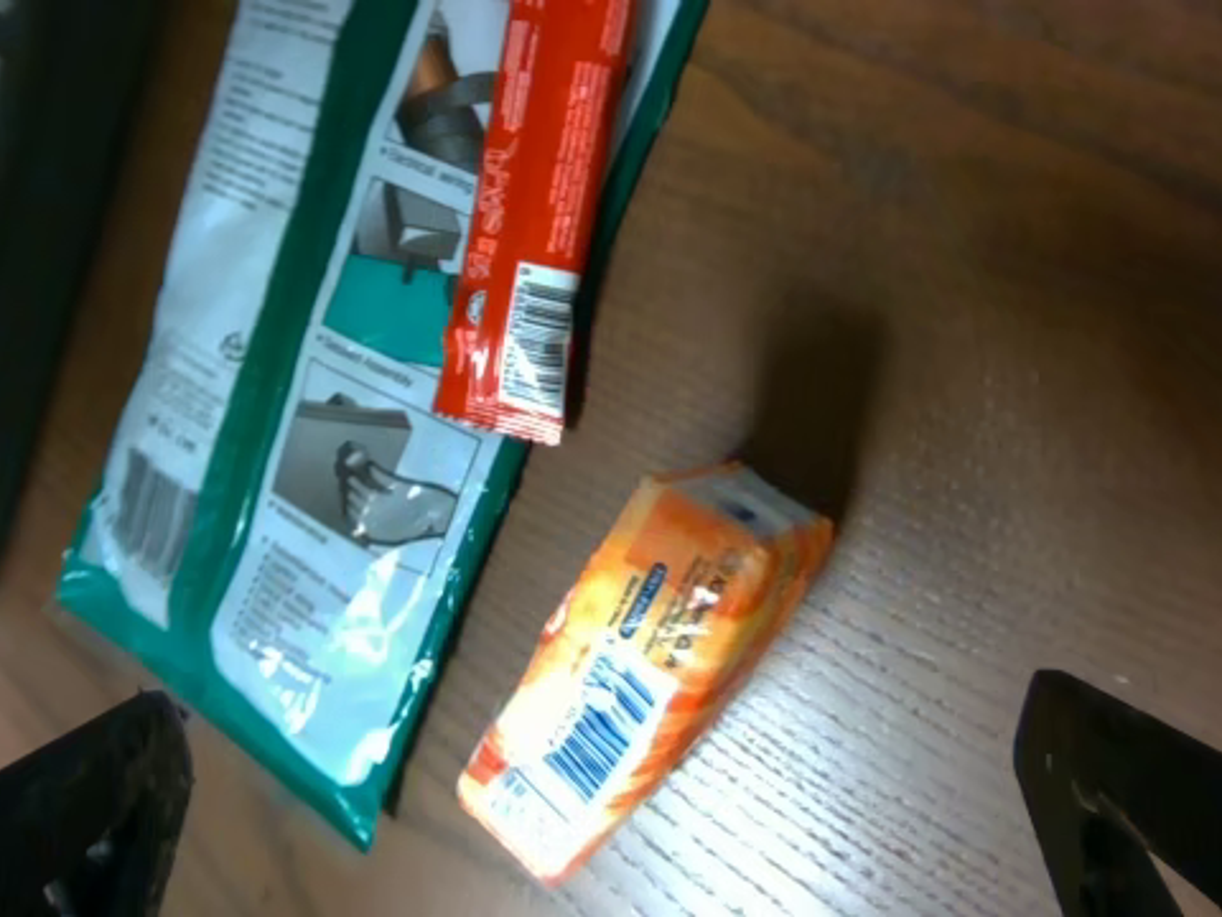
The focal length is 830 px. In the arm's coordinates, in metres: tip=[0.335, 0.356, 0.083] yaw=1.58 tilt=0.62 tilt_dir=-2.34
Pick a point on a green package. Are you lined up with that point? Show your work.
Green package: pixel (294, 513)
Going straight down, the gripper lands at: (700, 674)
Gap right in the picture: about -0.124 m
Gap up in the picture: about 0.019 m
Picture right, in the arm's axes = (cos(yaw), sin(yaw)) = (cos(1.58), sin(1.58)) = (-0.009, 1.000)
Picture up, in the arm's axes = (-sin(yaw), cos(yaw)) = (-1.000, -0.009)
Move = gap right * picture right + gap up * picture up = -0.124 * (-0.009, 1.000) + 0.019 * (-1.000, -0.009) = (-0.018, -0.124) m
New position = tip + move = (0.335, 0.356) + (-0.018, -0.124) = (0.317, 0.232) m
Distance to move = sqrt((-0.018)^2 + (-0.124)^2) = 0.125 m
Lined up (within 0.02 m)? 0.125 >= 0.02, so no
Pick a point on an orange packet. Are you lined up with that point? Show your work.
Orange packet: pixel (678, 607)
Going straight down, the gripper lands at: (700, 674)
Gap right in the picture: about -0.003 m
Gap up in the picture: about 0.011 m
Picture right, in the arm's axes = (cos(yaw), sin(yaw)) = (cos(1.58), sin(1.58)) = (-0.009, 1.000)
Picture up, in the arm's axes = (-sin(yaw), cos(yaw)) = (-1.000, -0.009)
Move = gap right * picture right + gap up * picture up = -0.003 * (-0.009, 1.000) + 0.011 * (-1.000, -0.009) = (-0.011, -0.003) m
New position = tip + move = (0.335, 0.356) + (-0.011, -0.003) = (0.324, 0.353) m
Distance to move = sqrt((-0.011)^2 + (-0.003)^2) = 0.011 m
Lined up (within 0.02 m)? 0.011 < 0.02, so yes
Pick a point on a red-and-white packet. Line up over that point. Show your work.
Red-and-white packet: pixel (502, 385)
Going straight down, the gripper lands at: (700, 674)
Gap right in the picture: about -0.061 m
Gap up in the picture: about 0.051 m
Picture right, in the arm's axes = (cos(yaw), sin(yaw)) = (cos(1.58), sin(1.58)) = (-0.009, 1.000)
Picture up, in the arm's axes = (-sin(yaw), cos(yaw)) = (-1.000, -0.009)
Move = gap right * picture right + gap up * picture up = -0.061 * (-0.009, 1.000) + 0.051 * (-1.000, -0.009) = (-0.050, -0.061) m
New position = tip + move = (0.335, 0.356) + (-0.050, -0.061) = (0.285, 0.295) m
Distance to move = sqrt((-0.050)^2 + (-0.061)^2) = 0.079 m
Lined up before the move (within 0.02 m)? 0.079 >= 0.02, so no
